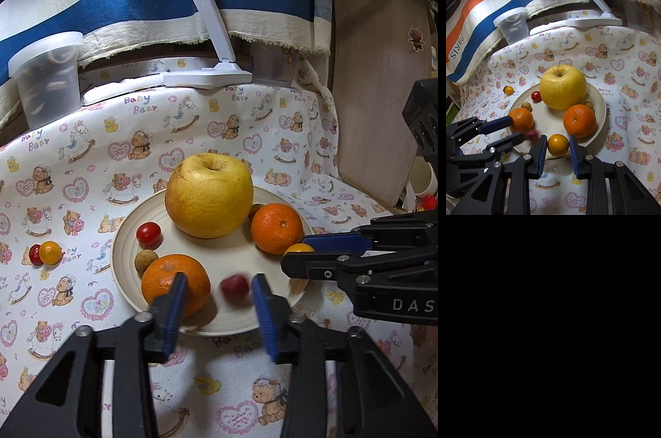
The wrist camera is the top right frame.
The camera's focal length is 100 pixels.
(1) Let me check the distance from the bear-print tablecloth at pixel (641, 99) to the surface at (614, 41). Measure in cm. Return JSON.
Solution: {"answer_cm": 15.1}
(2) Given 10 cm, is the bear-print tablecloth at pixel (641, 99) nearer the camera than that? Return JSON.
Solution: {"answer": false}
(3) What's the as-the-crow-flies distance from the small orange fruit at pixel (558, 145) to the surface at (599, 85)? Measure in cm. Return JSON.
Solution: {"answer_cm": 19.5}
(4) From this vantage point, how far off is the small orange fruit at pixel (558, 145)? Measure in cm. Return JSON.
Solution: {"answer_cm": 10.9}
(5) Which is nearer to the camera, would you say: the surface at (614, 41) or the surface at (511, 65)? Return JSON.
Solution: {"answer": "surface at (614, 41)"}
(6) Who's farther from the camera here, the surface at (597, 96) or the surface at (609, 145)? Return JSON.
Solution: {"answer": "surface at (597, 96)"}
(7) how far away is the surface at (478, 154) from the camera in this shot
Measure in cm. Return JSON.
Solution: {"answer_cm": 8.1}
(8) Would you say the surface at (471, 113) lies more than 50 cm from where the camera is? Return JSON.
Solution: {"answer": false}
